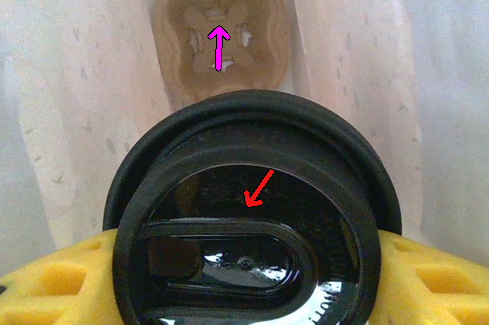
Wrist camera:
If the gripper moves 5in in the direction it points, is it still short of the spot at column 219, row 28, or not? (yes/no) yes
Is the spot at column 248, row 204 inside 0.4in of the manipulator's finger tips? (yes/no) no
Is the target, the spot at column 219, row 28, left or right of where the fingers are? left
